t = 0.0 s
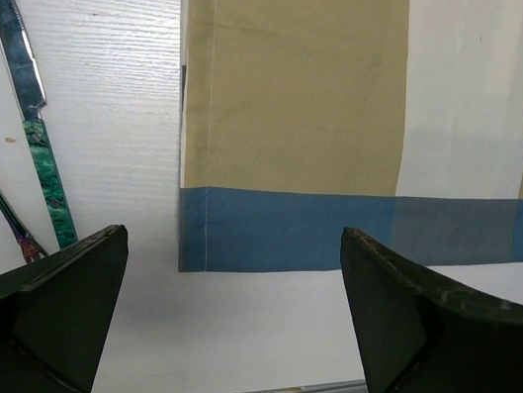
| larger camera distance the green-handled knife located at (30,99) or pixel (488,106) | pixel (488,106) |
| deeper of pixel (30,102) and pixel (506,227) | pixel (506,227) |
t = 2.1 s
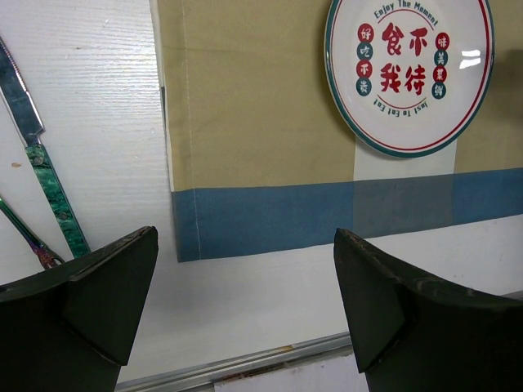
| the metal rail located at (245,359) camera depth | 333 millimeters |
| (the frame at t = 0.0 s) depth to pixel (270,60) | 288 millimeters |
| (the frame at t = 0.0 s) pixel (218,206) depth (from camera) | 297 millimeters |
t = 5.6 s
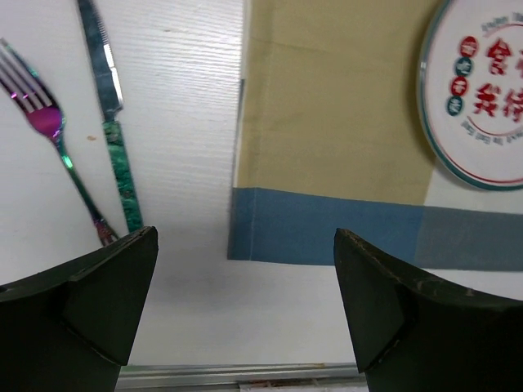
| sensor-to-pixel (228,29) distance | 247 millimeters |
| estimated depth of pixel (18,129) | 241 millimeters |
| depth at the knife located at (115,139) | 250 millimeters |
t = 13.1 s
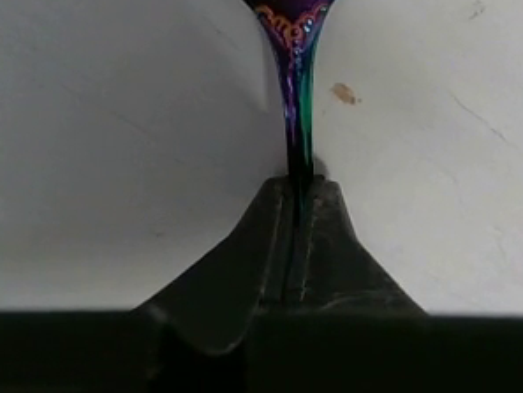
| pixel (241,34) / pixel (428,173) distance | 55 millimeters |
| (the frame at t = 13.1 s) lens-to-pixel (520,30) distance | 125 millimeters |
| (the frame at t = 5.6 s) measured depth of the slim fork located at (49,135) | 243 millimeters |
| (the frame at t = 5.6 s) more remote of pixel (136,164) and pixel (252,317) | pixel (252,317) |
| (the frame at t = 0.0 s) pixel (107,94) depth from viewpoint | 264 millimeters |
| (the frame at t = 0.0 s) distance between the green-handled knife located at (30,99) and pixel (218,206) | 149 millimeters |
